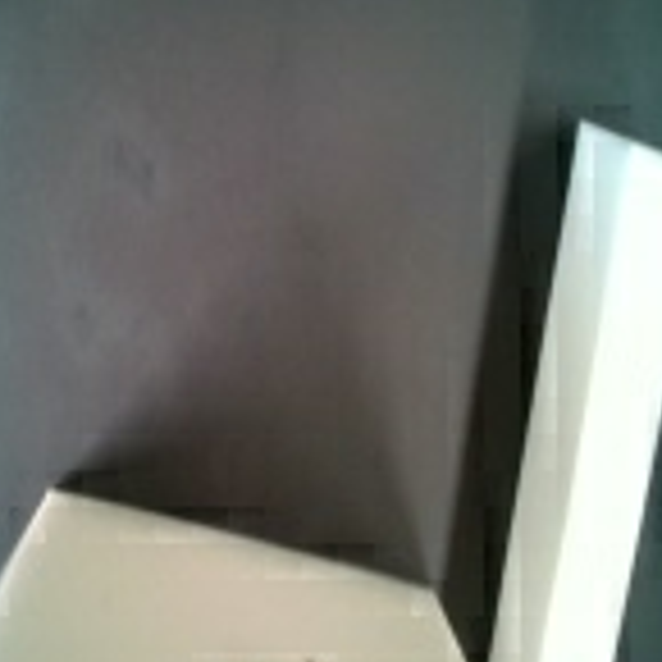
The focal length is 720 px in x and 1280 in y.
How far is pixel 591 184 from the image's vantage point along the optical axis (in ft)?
0.670

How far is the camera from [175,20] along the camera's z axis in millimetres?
197

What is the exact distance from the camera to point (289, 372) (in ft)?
0.704

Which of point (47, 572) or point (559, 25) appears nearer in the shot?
point (47, 572)

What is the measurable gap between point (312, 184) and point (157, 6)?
5.1cm

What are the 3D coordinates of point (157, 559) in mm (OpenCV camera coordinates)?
(-37, 27, 150)

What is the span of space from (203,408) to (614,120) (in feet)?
0.420

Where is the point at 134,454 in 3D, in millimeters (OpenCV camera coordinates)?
(-59, 21, 213)

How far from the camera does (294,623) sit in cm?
14.8

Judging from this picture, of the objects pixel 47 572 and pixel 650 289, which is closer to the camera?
pixel 47 572

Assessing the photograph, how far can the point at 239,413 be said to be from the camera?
215 mm

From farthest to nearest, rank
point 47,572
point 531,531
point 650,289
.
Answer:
point 531,531
point 650,289
point 47,572

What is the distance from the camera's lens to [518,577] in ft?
0.729

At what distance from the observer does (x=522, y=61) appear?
210mm

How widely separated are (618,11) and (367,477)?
10.3 cm

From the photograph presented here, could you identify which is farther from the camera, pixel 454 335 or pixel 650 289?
pixel 454 335

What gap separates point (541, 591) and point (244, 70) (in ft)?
0.384

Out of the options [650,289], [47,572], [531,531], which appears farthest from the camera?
[531,531]

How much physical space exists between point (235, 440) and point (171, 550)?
2.47 inches

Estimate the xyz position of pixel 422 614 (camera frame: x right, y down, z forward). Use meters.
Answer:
(0.027, 0.048, 0.219)

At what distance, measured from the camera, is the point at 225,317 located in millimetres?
210

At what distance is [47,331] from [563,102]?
0.503 ft

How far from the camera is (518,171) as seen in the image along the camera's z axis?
0.214 meters
